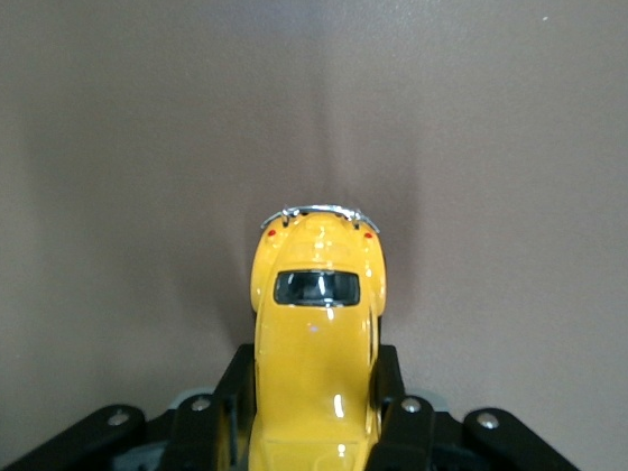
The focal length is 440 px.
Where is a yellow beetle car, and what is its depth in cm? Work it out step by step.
Pixel: (319, 264)
Edge pixels: (255, 342), (378, 343)
Span in pixels = sqrt((378 - 255)^2 + (343 - 342)^2) = 123 px
Real span: about 3.9 cm
Depth = focal length * real span / span in pixels = 440 * 3.9 / 123 = 14.0 cm
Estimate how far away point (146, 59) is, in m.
0.150
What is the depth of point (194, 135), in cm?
15.4
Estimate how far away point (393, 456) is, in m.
0.089
